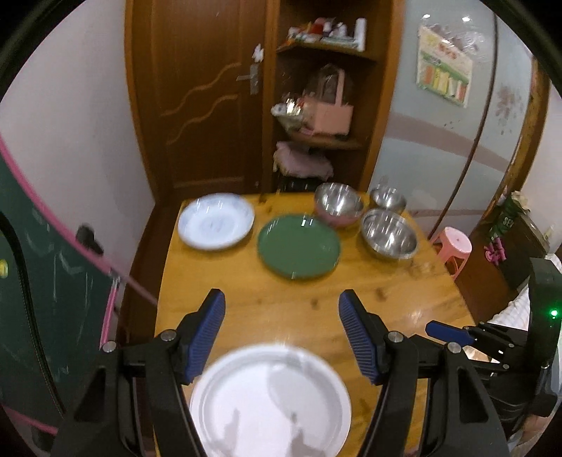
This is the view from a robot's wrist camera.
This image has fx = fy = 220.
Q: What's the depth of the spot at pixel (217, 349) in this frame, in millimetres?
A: Roughly 307mm from the viewpoint.
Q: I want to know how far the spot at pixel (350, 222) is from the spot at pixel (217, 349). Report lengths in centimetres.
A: Looks like 38.0cm.
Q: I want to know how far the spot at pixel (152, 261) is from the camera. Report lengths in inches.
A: Roughly 47.9in.
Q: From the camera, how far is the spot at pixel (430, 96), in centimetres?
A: 61.7cm, roughly.
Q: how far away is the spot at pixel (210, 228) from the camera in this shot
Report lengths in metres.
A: I'd estimate 0.490m.
